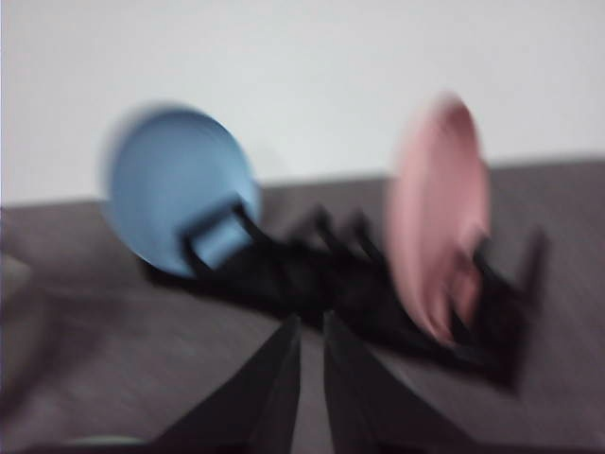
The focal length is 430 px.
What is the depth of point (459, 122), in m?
0.365
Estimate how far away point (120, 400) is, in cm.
35.2
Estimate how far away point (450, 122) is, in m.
0.361
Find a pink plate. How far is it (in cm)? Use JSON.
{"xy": [438, 200], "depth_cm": 37.4}
